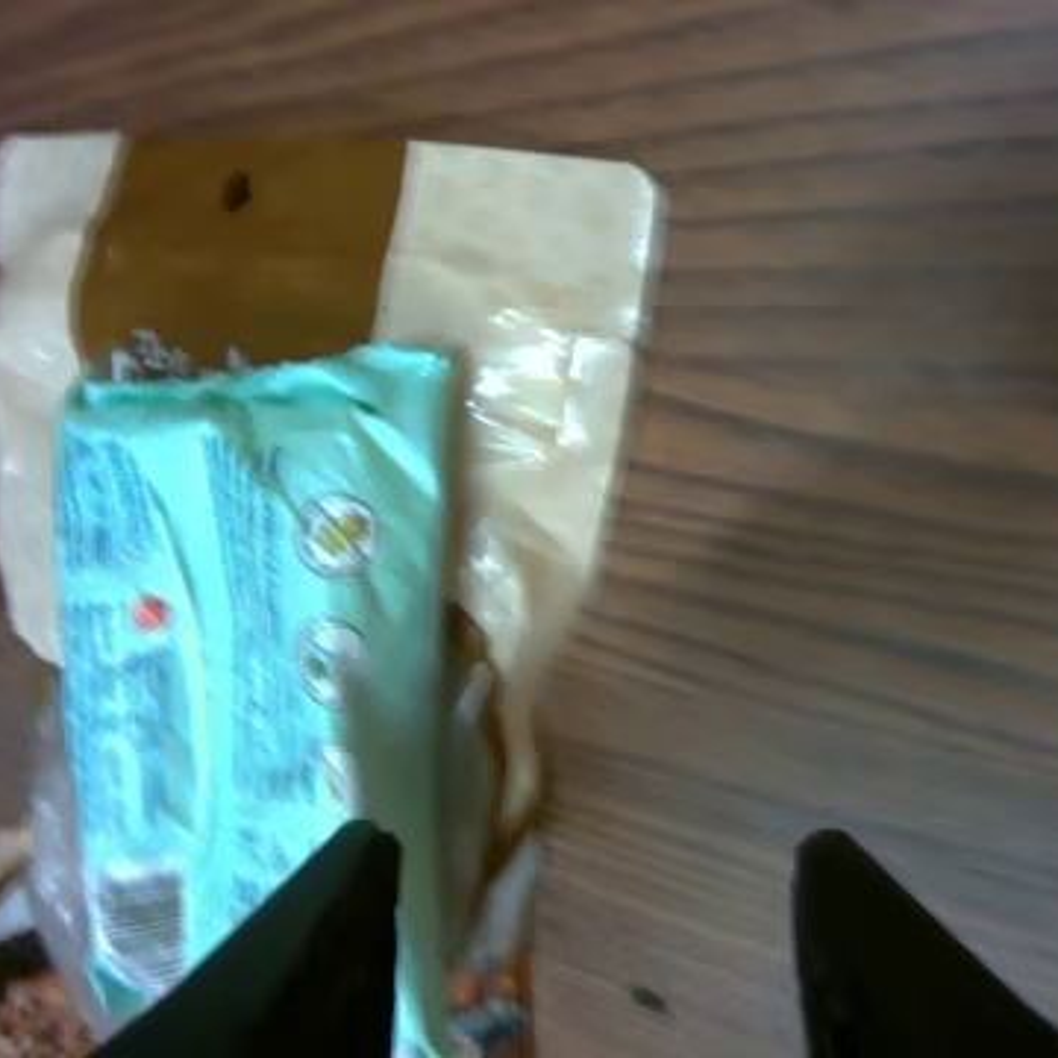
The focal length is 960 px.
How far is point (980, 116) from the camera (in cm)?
13.2
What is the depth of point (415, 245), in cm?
17.0
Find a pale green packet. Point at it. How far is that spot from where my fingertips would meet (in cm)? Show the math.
Where the fingertips would meet: pixel (618, 875), depth ≈ 9.5 cm
Pale green packet: pixel (254, 486), depth ≈ 15.1 cm
Forward = object depth − fingertip depth = 15.1 − 9.5 = 5.6 cm
Right of the fingertips ≈ -5.8 cm
Down from the fingertips ≈ -4.1 cm
Total distance = √(forward² + right² + down²) = √(5.6² + (-5.8)² + (-4.1)²) = 9.0 cm
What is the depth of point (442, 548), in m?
0.162
